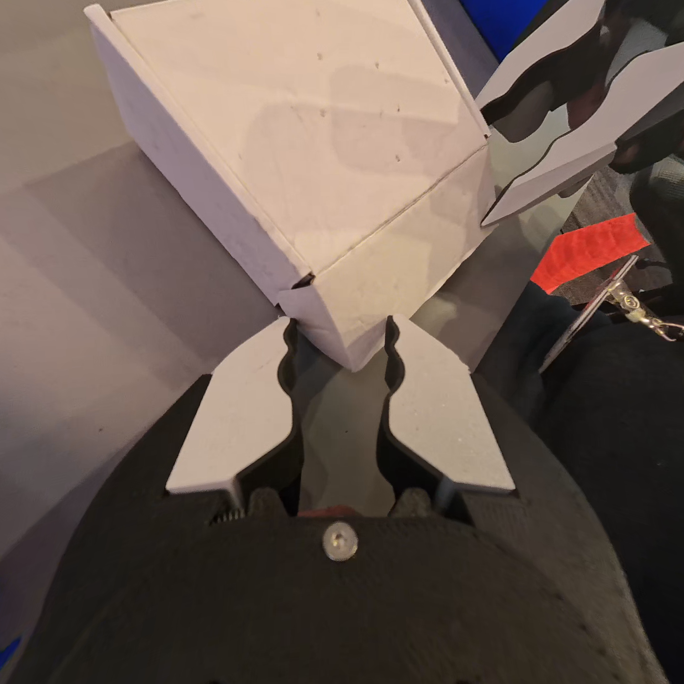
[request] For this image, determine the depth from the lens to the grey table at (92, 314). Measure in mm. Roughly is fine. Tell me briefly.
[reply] Approximately 125 millimetres.
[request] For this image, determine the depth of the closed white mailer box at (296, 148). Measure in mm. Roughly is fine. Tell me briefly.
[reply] Approximately 113 millimetres.
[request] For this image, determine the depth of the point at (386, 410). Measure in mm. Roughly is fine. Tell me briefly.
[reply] Approximately 79 millimetres.
